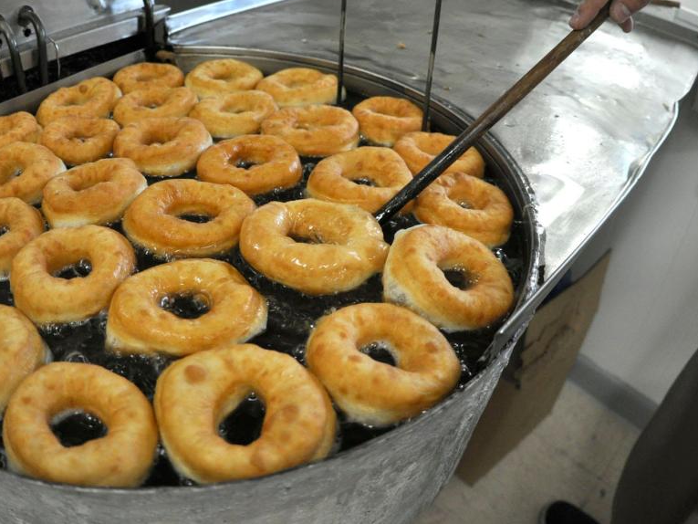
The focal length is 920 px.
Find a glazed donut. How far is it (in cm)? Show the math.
Location: (222, 393)
Edges: (154, 410), (335, 417)
Apparent span = sqrt((335 - 154)**2 + (417 - 410)**2) = 181 px
True span ~ 9.5 cm
Depth = focal length * true span / apparent span = 920 * 9.5 / 181 = 48.3 cm
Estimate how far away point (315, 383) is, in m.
0.500
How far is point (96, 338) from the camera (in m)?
0.545
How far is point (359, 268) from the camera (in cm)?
57.3
